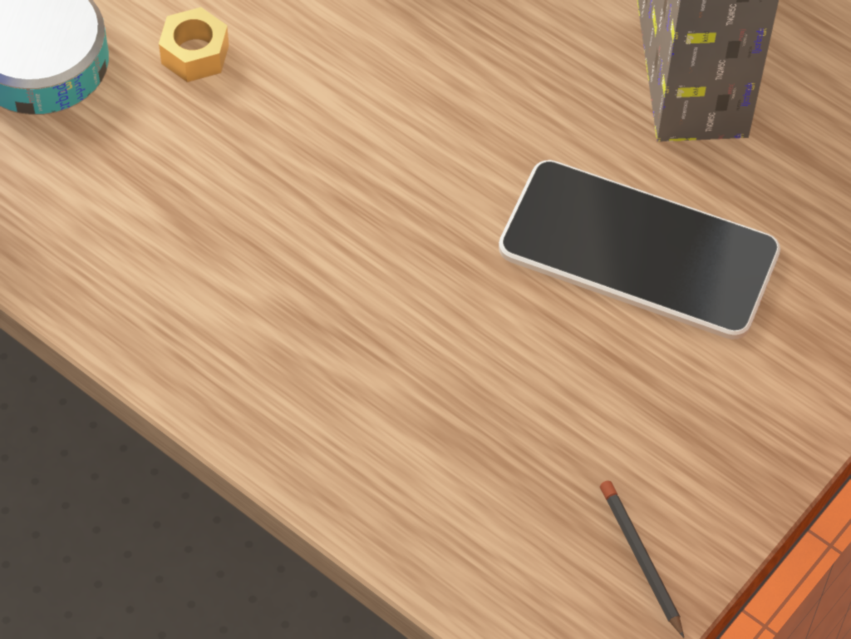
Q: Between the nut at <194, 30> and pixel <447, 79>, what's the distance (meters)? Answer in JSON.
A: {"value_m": 0.16}
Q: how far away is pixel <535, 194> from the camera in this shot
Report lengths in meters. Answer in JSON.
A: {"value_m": 1.44}
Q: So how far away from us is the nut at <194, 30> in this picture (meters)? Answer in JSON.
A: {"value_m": 1.50}
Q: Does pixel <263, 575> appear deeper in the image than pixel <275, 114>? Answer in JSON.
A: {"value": true}
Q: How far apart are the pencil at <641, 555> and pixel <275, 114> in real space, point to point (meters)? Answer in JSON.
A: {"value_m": 0.37}
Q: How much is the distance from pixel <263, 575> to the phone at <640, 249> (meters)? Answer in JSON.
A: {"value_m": 0.71}
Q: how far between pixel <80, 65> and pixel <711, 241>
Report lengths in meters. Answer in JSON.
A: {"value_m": 0.40}
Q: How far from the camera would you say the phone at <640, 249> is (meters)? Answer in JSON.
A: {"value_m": 1.42}
